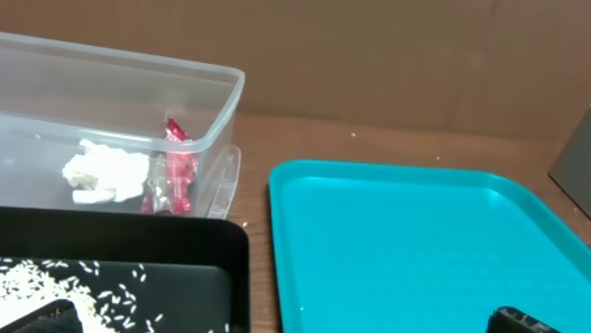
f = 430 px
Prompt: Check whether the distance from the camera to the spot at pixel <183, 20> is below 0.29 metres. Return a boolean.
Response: false

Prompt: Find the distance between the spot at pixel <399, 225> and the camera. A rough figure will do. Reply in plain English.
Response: The depth is 0.42 metres.

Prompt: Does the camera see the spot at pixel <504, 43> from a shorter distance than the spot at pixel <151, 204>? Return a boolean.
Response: false

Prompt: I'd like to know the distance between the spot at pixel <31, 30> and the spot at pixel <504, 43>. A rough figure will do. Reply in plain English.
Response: Around 0.63 metres.

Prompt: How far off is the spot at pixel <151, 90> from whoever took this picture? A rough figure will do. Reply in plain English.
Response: Approximately 0.45 metres.

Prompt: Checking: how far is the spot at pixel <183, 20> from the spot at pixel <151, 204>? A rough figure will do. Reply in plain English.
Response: It's about 0.30 metres.

